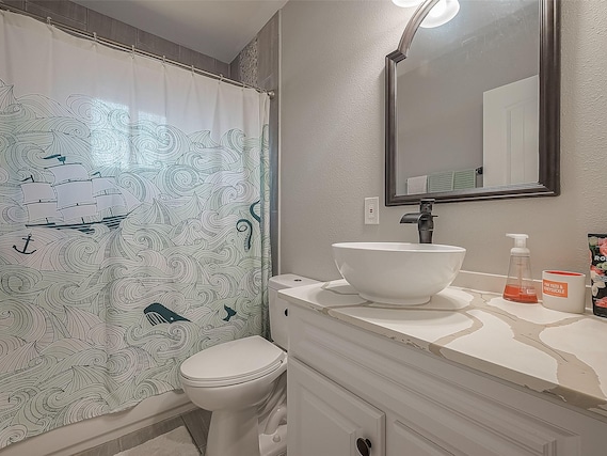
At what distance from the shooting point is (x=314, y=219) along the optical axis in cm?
149

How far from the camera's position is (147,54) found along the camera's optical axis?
1.37 m

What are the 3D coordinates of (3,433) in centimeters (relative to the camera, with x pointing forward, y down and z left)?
(102, 82, 120)

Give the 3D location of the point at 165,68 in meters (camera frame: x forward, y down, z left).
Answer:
(1.41, -0.86, 0.75)

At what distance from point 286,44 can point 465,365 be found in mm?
1882

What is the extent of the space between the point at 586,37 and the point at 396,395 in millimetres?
979

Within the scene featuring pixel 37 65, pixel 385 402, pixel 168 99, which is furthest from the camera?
pixel 168 99

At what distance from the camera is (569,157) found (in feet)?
2.35

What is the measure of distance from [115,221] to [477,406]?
1487mm

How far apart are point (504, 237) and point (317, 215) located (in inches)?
33.0

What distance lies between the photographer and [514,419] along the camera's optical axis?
392mm

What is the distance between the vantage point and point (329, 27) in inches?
54.3

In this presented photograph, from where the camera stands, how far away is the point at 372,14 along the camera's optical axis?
1173mm

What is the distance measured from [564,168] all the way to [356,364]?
74 centimetres

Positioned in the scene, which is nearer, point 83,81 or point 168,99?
point 83,81

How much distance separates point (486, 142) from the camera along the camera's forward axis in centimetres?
87

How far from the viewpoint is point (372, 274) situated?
64 centimetres

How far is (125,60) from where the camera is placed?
1306mm

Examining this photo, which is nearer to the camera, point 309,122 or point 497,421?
point 497,421

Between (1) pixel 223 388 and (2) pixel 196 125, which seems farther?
(2) pixel 196 125

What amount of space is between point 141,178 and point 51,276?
0.57 m

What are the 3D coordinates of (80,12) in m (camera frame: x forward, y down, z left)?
(1.66, -1.39, 1.44)

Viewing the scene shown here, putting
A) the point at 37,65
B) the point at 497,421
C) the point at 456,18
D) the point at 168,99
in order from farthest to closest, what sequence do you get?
the point at 168,99
the point at 37,65
the point at 456,18
the point at 497,421
